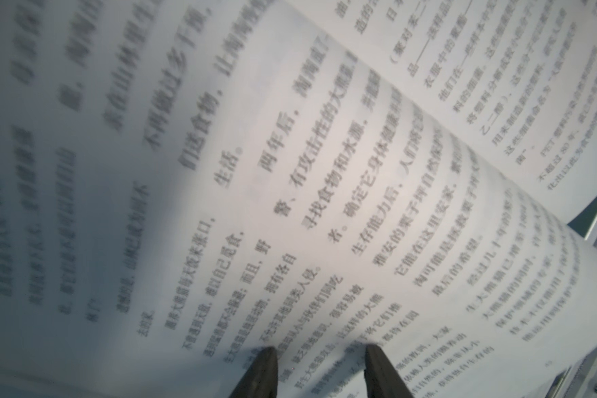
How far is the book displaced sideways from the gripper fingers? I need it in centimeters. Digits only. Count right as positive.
-0.4
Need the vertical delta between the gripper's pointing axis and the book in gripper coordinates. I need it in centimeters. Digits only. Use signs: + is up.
6.6
